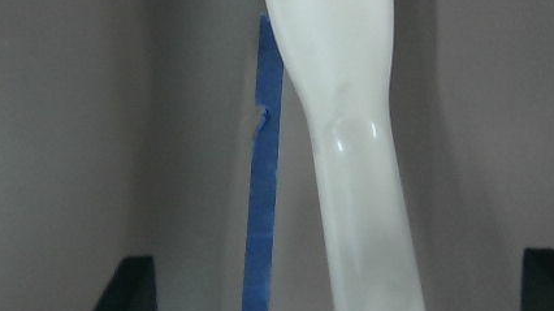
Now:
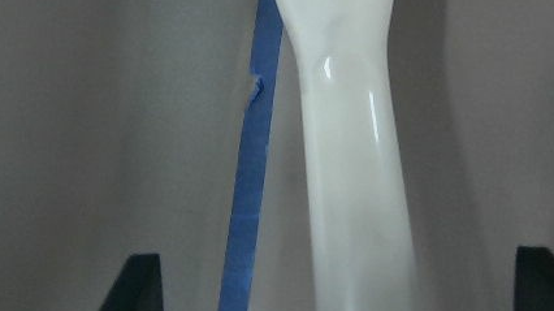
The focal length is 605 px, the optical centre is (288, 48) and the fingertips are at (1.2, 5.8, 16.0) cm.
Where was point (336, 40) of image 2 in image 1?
[343, 107]
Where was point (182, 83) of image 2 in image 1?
[192, 116]
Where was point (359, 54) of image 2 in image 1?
[366, 117]
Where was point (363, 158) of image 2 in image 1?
[374, 215]
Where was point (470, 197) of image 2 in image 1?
[465, 204]
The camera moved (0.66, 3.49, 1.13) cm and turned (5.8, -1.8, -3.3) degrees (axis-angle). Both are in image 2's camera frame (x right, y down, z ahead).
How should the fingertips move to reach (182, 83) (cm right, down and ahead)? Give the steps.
In image 1: (192, 116)
Lens distortion: small
With the camera's turn undone = (192, 116) rotated by (-5.8, 1.8, 3.3) degrees = (204, 173)
Shift in y = 173 - 83 = 90 px
Pixels from centre = 173 - 48 = 125 px
Depth = (focal length * move down - pixels from centre * move ahead) / shift = (605 * 3.49 - 125 * 1.13) / 90 = (2111.45 - 141.25) / 90 = 1970.2 / 90 = 21.9 cm
Right of the camera = (x - centre x) * depth / focal length = (182 - 288) * 21.9 / 605 = -3.8 cm
Down from the camera = (y - centre y) * depth / focal length = (83 - 48) * 21.9 / 605 = 1.3 cm
From the fingertips = (right, down, depth) - fingertips = (-3.8, 1.3, 21.9) - (1.2, 5.8, 16.0) = (-5.0, -4.5, 5.9) cm
Between the fingers? no
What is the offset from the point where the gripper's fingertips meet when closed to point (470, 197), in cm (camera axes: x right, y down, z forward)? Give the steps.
In image 1: (465, 204)
Lens distortion: small
With the camera's turn undone = (465, 204) rotated by (-5.8, 1.8, 3.3) degrees = (481, 284)
Shift in y = 284 - 197 = 87 px
Pixels from centre = 284 - 48 = 236 px
Depth = (focal length * move down - pixels from centre * move ahead) / shift = (605 * 3.49 - 236 * 1.13) / 87 = (2111.45 - 266.68) / 87 = 1844.77 / 87 = 21.2 cm
Right of the camera = (x - centre x) * depth / focal length = (470 - 288) * 21.2 / 605 = 6.4 cm
Down from the camera = (y - centre y) * depth / focal length = (197 - 48) * 21.2 / 605 = 5.2 cm
From the fingertips = (right, down, depth) - fingertips = (6.4, 5.2, 21.2) - (1.2, 5.8, 16.0) = (5.2, -0.6, 5.2) cm
Between the fingers? no
